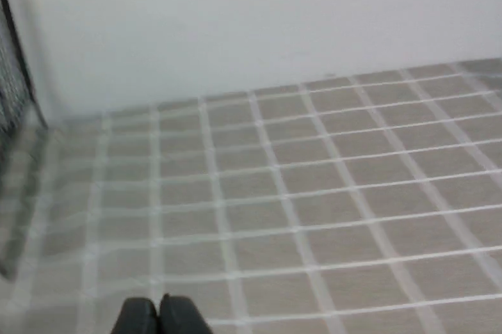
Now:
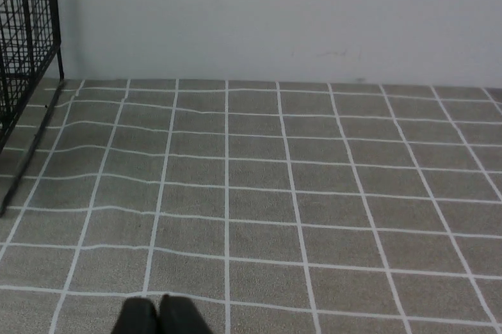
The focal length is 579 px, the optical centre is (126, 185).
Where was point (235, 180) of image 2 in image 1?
[226, 195]
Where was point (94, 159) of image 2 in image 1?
[85, 198]
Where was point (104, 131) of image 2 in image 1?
[90, 169]
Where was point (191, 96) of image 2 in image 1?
[168, 119]
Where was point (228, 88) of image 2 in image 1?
[203, 104]
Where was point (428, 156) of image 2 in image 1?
[411, 138]
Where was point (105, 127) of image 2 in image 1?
[90, 163]
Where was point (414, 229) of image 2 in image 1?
[411, 213]
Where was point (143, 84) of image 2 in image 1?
[120, 115]
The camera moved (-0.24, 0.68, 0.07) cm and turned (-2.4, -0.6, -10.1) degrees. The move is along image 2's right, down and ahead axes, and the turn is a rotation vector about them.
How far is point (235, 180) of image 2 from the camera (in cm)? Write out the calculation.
Same point in image 1: (226, 195)
Lens distortion: small
Corrected for the turn = (226, 195) rotated by (2.4, 0.6, 10.1) degrees = (231, 189)
Shift in y = 189 - 180 = 9 px, too small to triangulate
Depth by eye ~ 43.6 cm
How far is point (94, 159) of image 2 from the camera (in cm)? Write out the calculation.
Same point in image 1: (85, 198)
Lens distortion: small
Corrected for the turn = (85, 198) rotated by (2.4, 0.6, 10.1) degrees = (92, 167)
Shift in y = 167 - 159 = 8 px, too small to triangulate
Depth by eye ~ 46.0 cm
